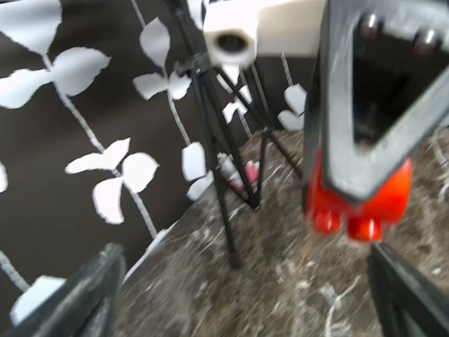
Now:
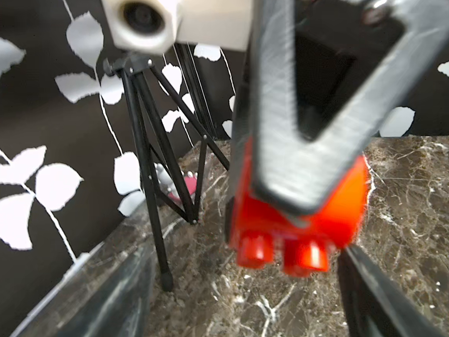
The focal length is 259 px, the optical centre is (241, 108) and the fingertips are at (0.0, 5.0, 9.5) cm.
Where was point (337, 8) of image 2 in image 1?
[392, 42]
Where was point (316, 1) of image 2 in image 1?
[374, 39]
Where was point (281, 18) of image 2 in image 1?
[343, 55]
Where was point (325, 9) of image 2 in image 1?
[381, 42]
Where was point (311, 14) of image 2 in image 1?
[369, 44]
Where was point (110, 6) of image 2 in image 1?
[209, 39]
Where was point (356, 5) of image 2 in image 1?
[409, 41]
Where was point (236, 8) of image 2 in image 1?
[305, 23]
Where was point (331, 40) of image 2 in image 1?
[387, 62]
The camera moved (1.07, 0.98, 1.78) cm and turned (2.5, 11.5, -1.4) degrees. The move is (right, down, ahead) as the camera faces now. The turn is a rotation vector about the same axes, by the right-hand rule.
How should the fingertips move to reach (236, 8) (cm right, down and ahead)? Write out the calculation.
Same point in image 1: (305, 23)
Lens distortion: small
Without the rotation = (305, 23) rotated by (-2.5, -11.5, 1.4) degrees = (253, 39)
Disparity in y = 39 - 8 = 31 px
Pixels from centre = 39 - 108 = -69 px
Depth = (focal length × move down - pixels from centre × move ahead) / disparity = (259 × 0.98 - (-69) × 1.78) / 31 = (253.82 - (-122.82)) / 31 = 376.64 / 31 = 12.1 cm
Right of the camera ≈ -0.2 cm
Down from the camera ≈ -4.4 cm
From the fingertips = (right, down, depth) - fingertips = (-0.2, -4.4, 12.1) - (0.0, 5.0, 9.5) = (-0.2, -9.4, 2.6) cm
Would closing now pinch that exact spot? no
